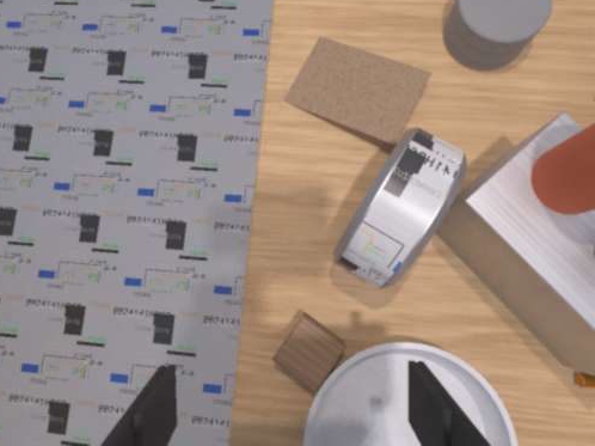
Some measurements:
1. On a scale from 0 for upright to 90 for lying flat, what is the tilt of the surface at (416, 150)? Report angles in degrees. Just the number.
62
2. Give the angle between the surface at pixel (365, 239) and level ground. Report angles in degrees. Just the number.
42
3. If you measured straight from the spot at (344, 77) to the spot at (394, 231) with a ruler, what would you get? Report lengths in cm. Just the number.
13.8
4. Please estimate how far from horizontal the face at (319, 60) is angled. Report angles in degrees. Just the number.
11
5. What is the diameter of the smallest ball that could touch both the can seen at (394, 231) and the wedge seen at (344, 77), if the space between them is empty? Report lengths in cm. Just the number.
0.9
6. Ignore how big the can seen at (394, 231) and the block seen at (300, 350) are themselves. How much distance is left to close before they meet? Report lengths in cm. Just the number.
3.6
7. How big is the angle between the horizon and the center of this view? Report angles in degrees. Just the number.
81
